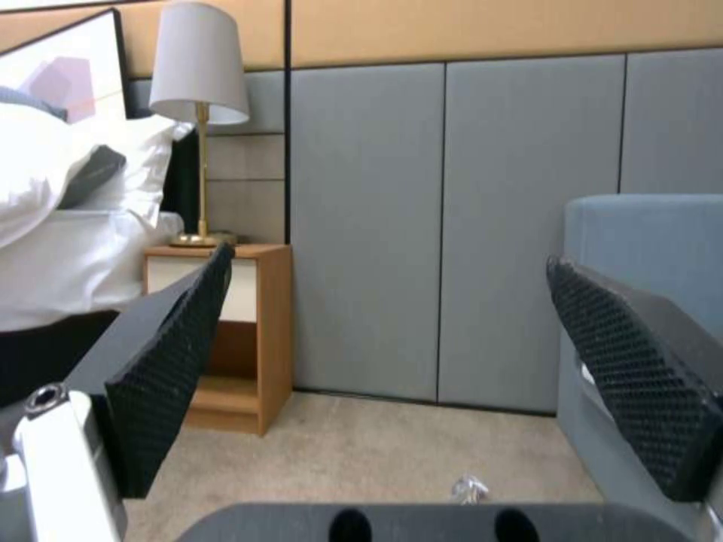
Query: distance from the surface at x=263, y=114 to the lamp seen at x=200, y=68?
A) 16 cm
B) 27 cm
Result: B
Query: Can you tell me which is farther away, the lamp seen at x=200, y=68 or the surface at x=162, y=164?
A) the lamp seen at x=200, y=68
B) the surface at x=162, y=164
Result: B
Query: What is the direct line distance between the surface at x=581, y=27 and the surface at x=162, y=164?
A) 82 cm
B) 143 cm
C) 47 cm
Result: B
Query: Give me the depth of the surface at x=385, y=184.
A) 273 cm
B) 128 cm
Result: B
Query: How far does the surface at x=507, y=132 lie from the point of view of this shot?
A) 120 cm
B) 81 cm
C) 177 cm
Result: A
